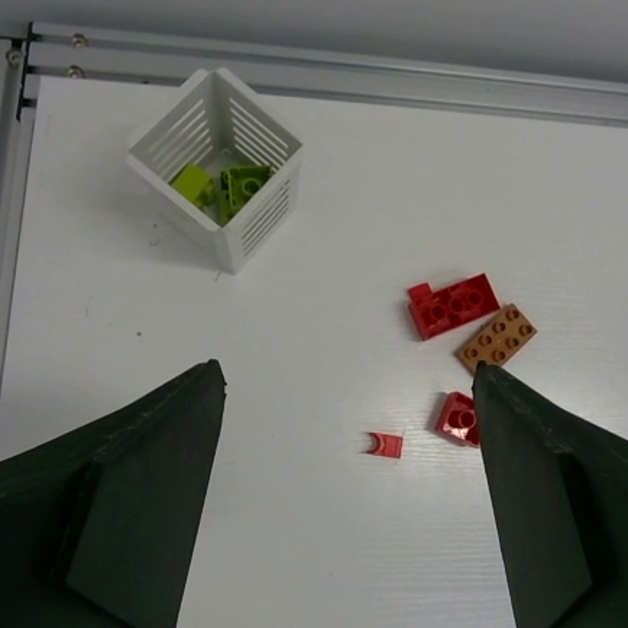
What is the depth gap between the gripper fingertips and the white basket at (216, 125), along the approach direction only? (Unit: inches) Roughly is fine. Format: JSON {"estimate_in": 11}
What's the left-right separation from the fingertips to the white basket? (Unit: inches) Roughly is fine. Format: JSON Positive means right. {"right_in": -4}
